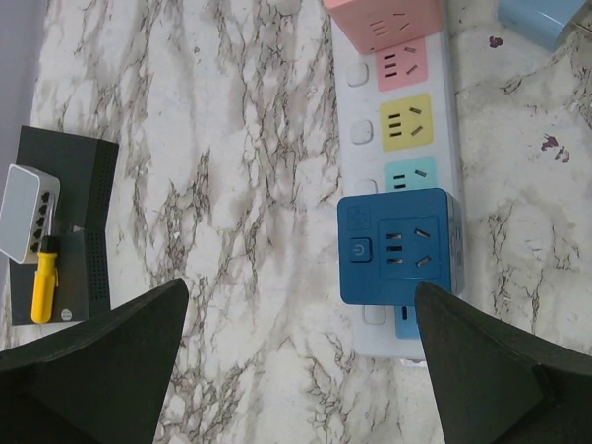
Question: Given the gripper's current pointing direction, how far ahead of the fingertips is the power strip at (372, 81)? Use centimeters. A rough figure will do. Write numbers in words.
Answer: Eighteen centimetres

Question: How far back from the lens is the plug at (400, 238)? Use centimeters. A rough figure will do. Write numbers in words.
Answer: Twenty centimetres

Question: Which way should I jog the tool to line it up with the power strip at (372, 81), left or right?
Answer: Right

